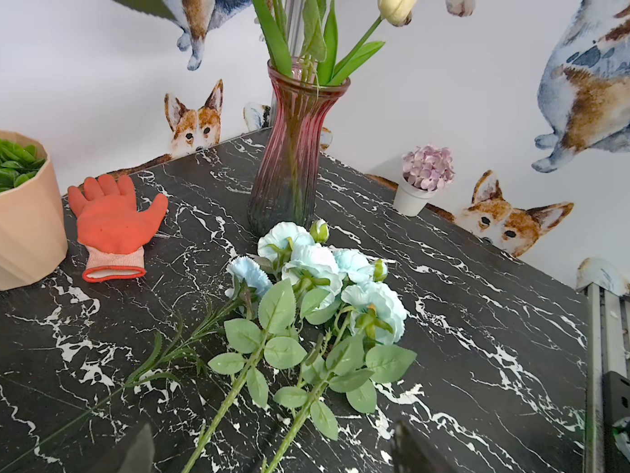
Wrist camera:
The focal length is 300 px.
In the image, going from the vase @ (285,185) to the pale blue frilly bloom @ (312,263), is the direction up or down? down
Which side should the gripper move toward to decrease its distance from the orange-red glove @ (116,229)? left
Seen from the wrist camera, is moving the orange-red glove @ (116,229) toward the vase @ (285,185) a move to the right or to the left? right
